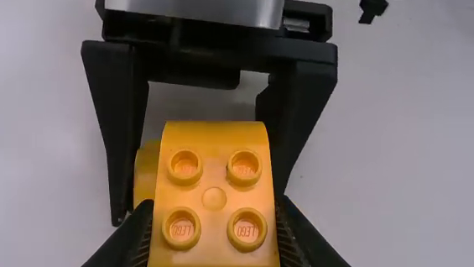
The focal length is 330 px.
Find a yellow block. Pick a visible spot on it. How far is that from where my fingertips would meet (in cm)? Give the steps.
Where the fingertips would meet: pixel (214, 216), depth ≈ 9.5 cm
Yellow block: pixel (214, 262), depth ≈ 7.8 cm
Forward = object depth - fingertip depth = 7.8 - 9.5 = -1.7 cm
Right of the fingertips ≈ 0.0 cm
Down from the fingertips ≈ 0.5 cm
Distance = sqrt(forward^2 + right^2 + down^2) = sqrt((-1.7)^2 + 0.0^2 + 0.5^2) = 1.8 cm
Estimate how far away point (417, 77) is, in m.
0.236
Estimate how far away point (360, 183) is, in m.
0.182
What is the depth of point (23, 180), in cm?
16.8
